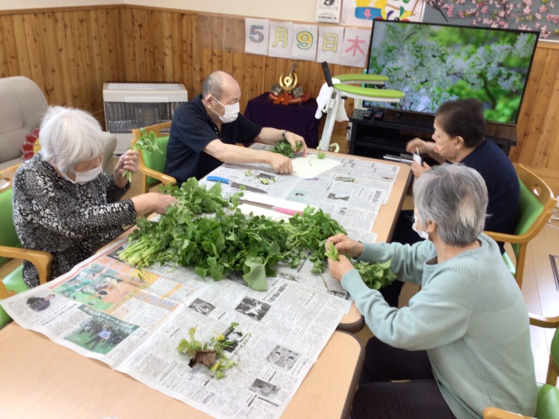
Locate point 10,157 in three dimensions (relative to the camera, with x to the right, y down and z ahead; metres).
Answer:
(-2.01, -0.39, 3.43)

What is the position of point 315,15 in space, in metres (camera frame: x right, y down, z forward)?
(0.36, -1.95, 4.60)

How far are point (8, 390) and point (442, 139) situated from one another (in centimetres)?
205

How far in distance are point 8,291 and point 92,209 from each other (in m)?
0.50

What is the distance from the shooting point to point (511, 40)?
3723mm

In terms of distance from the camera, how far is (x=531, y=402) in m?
1.33

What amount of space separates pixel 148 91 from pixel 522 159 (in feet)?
12.5

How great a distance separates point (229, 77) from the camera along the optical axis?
2568 millimetres

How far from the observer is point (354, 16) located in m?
4.46

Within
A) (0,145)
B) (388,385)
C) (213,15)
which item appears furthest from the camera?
(213,15)

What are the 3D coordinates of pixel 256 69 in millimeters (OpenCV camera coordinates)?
(-256, -1549, 5051)

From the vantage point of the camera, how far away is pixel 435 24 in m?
3.88

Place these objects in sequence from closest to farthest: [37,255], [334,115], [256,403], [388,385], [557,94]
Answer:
1. [256,403]
2. [388,385]
3. [37,255]
4. [334,115]
5. [557,94]

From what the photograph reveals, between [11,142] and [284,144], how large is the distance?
2159 millimetres

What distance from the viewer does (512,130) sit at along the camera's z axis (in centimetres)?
390

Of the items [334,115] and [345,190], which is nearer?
[345,190]

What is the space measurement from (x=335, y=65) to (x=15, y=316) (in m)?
4.10

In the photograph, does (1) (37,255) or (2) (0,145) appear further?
(2) (0,145)

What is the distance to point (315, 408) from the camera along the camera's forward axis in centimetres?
107

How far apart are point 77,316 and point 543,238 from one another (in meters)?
3.67

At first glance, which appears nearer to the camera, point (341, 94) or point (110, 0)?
point (341, 94)

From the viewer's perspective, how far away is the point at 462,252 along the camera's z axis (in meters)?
1.32

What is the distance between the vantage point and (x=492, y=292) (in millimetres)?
1255
